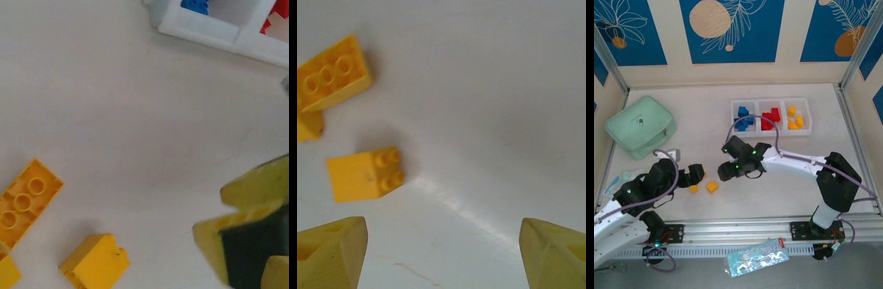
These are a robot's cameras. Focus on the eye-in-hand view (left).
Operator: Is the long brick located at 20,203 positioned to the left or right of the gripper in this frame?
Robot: Looks like left.
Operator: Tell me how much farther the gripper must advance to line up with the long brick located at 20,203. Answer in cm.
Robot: Roughly 12.2cm ahead of the tips.
